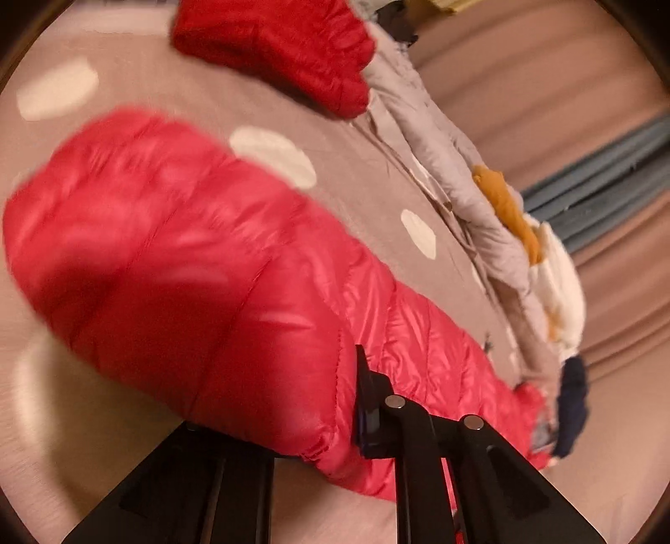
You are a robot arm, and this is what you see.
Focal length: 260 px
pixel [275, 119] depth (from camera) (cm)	21.1
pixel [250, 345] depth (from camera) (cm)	7.9
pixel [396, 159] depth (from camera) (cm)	39.6
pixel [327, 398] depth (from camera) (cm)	7.8
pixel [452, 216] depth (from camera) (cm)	47.5
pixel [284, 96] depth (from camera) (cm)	24.4
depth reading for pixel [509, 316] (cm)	45.2
